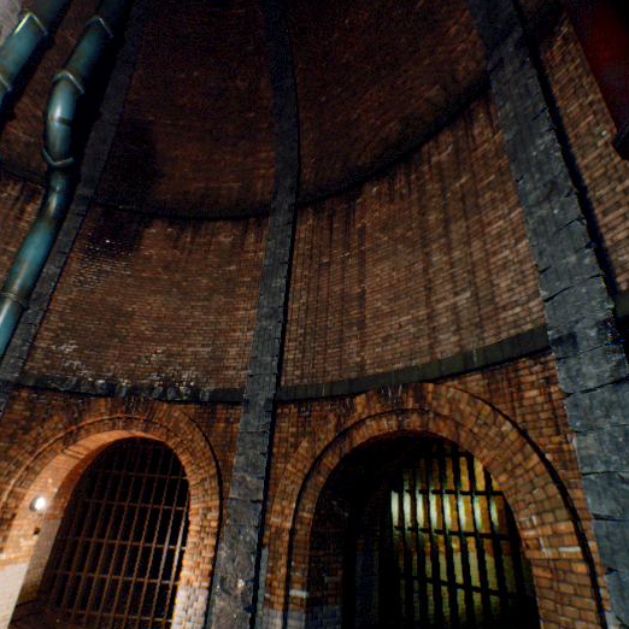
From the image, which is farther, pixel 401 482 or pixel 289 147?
pixel 289 147

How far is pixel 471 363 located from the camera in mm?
5368

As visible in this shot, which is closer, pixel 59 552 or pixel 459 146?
pixel 459 146

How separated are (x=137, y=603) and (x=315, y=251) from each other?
11825mm

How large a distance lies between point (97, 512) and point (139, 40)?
13.6 metres

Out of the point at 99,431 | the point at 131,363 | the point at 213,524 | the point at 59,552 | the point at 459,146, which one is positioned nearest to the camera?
the point at 213,524

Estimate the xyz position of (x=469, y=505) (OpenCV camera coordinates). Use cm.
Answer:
(450, 561, 1135)

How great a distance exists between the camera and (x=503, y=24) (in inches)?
266

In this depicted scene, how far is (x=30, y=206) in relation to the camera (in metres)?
9.27

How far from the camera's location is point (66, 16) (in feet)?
33.8

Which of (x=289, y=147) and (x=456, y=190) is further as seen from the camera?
(x=289, y=147)

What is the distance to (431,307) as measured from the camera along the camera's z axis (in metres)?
6.40

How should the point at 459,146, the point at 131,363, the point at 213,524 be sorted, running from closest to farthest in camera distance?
the point at 213,524 < the point at 459,146 < the point at 131,363

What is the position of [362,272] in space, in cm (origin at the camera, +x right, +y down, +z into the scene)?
(94, -82, 788)

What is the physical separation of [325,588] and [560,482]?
13.4ft

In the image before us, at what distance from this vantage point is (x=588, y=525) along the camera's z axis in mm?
3779

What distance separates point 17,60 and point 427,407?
1044cm

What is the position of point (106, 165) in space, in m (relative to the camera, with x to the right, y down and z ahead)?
(-5.80, -4.12, 10.58)

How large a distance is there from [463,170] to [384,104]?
11.8ft

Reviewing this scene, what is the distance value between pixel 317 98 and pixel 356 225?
14.7 feet

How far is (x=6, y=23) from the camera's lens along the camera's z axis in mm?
9633

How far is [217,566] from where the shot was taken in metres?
6.42

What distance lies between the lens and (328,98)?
34.3ft
